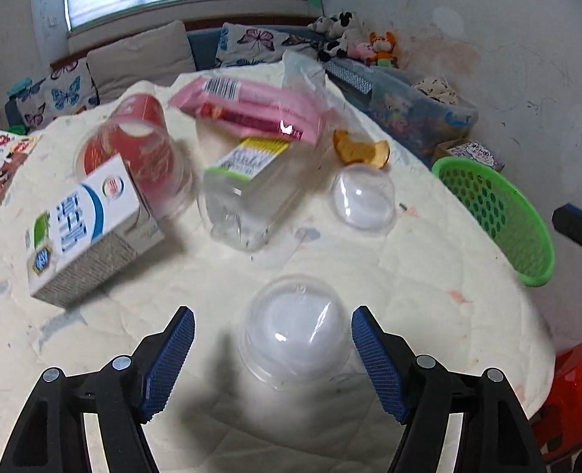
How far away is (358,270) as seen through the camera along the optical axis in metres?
0.189

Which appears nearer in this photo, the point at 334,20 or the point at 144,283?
the point at 144,283

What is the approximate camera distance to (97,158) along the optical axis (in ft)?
0.509

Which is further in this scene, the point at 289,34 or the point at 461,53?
the point at 289,34

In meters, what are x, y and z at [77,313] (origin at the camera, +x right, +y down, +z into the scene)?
(-0.155, 0.056, 0.141)

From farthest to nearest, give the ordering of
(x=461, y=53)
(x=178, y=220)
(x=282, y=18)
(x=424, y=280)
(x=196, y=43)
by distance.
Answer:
(x=282, y=18), (x=196, y=43), (x=461, y=53), (x=178, y=220), (x=424, y=280)

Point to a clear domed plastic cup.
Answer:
(294, 332)

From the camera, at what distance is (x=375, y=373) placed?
8.5cm

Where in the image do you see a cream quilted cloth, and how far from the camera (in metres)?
(358, 250), 0.201 metres

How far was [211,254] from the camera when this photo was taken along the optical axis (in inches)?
7.39

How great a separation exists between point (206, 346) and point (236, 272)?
56mm

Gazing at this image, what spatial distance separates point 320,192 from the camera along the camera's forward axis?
0.795 feet

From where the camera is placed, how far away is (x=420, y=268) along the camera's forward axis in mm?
194

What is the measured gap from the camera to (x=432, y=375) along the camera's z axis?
6.5 centimetres

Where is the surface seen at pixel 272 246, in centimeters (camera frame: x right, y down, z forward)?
(-1.4, 0.7, 19.7)

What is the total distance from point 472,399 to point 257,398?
110 millimetres

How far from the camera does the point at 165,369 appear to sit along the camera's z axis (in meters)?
0.074

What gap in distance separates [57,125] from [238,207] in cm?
54.1

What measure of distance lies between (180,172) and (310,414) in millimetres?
194
